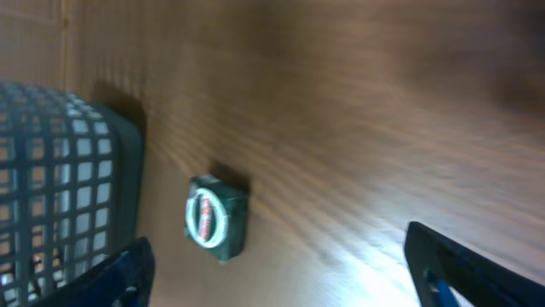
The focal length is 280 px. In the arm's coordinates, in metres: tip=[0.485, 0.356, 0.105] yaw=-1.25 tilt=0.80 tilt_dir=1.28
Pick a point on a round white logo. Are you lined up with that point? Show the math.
Round white logo: pixel (207, 222)
Going straight down, the gripper lands at: (379, 206)
Gap right in the image ≈ -0.150 m
Gap up in the image ≈ -0.031 m
Image right, in the arm's axes = (cos(yaw), sin(yaw)) = (cos(-1.25), sin(-1.25)) = (0.315, -0.949)
Image up, in the arm's axes = (-sin(yaw), cos(yaw)) = (0.949, 0.315)
Move = gap right × image right + gap up × image up = -0.150 × (0.315, -0.949) + (-0.031) × (0.949, 0.315) = (-0.077, 0.133) m
Target = tip + move = (0.485, 0.356) + (-0.077, 0.133) = (0.408, 0.489) m
Length of the move = √((-0.077)² + 0.133²) = 0.154 m
Lined up (within 0.02 m)? 0.154 ≥ 0.02, so no
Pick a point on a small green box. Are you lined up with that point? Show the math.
Small green box: pixel (216, 205)
Going straight down, the gripper lands at: (379, 206)
Gap right in the image ≈ -0.135 m
Gap up in the image ≈ -0.014 m
Image right, in the arm's axes = (cos(yaw), sin(yaw)) = (cos(-1.25), sin(-1.25)) = (0.315, -0.949)
Image up, in the arm's axes = (-sin(yaw), cos(yaw)) = (0.949, 0.315)
Move = gap right × image right + gap up × image up = -0.135 × (0.315, -0.949) + (-0.014) × (0.949, 0.315) = (-0.056, 0.124) m
Target = tip + move = (0.485, 0.356) + (-0.056, 0.124) = (0.429, 0.480) m
Length of the move = √((-0.056)² + 0.124²) = 0.136 m
Lined up (within 0.02 m)? 0.136 ≥ 0.02, so no
